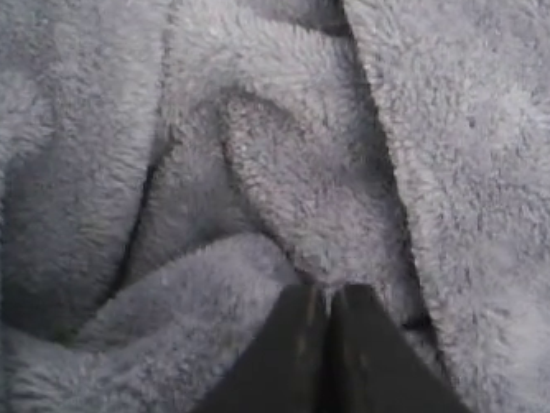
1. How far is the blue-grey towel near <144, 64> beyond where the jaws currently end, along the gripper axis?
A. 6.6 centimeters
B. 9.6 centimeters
B.
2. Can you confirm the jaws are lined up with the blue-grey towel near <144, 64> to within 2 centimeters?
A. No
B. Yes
A.
